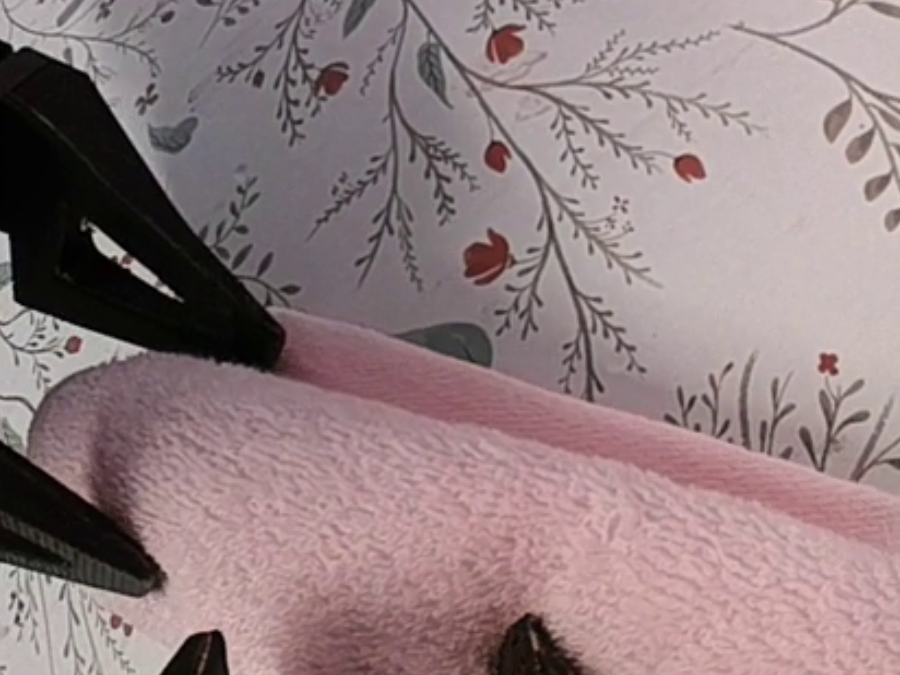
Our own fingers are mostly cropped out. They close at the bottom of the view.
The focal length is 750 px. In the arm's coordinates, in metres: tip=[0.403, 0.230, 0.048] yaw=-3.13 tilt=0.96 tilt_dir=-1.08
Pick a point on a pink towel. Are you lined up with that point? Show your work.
Pink towel: pixel (363, 542)
Where the gripper would land if lowered straight down: (365, 661)
Gap right in the image ≈ 0.001 m
Gap up in the image ≈ 0.017 m
Image right, in the arm's axes = (cos(yaw), sin(yaw)) = (cos(-3.13), sin(-3.13)) = (-1.000, -0.012)
Image up, in the arm's axes = (-sin(yaw), cos(yaw)) = (0.012, -1.000)
Move = gap right × image right + gap up × image up = 0.001 × (-1.000, -0.012) + 0.017 × (0.012, -1.000) = (-0.001, -0.017) m
New position = tip + move = (0.403, 0.230) + (-0.001, -0.017) = (0.402, 0.213) m
Length of the move = √((-0.001)² + (-0.017)²) = 0.017 m
Lined up (within 0.02 m)? 0.017 < 0.02, so yes
